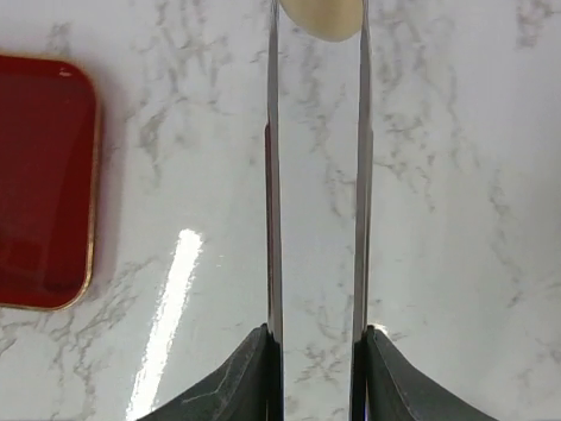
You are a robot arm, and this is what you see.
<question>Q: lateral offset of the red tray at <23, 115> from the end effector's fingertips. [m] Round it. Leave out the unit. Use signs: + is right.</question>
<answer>-0.21</answer>
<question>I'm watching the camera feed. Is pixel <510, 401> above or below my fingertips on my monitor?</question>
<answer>below</answer>
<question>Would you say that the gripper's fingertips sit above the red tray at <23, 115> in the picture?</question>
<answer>no</answer>
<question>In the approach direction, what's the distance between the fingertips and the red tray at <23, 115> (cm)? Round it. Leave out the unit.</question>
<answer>21</answer>
